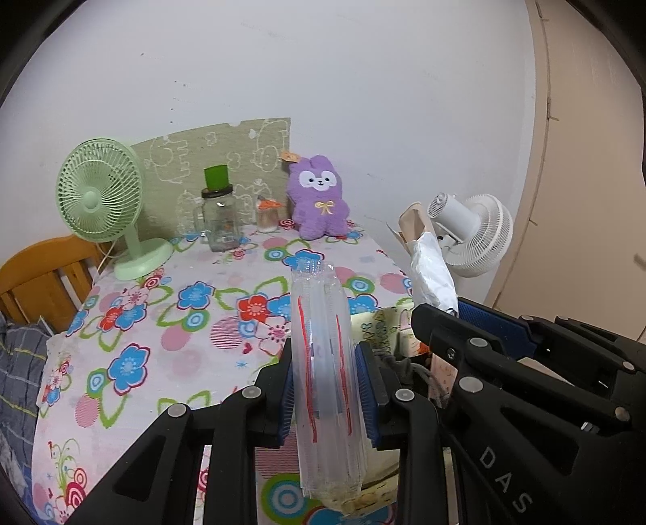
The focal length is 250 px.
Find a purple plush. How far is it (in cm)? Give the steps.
Position in the image: (321, 212)
Endpoints: (293, 202), (341, 192)
Apparent size = sqrt((341 - 293)^2 + (202 - 192)^2) = 49 px
Real size: about 11.4 cm
Depth = focal length * real size / apparent size = 250 * 11.4 / 49 = 58.2 cm
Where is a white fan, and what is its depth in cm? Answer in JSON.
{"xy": [479, 226], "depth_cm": 63.5}
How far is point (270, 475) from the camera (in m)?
0.181
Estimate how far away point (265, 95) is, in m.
0.464
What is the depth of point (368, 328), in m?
0.231
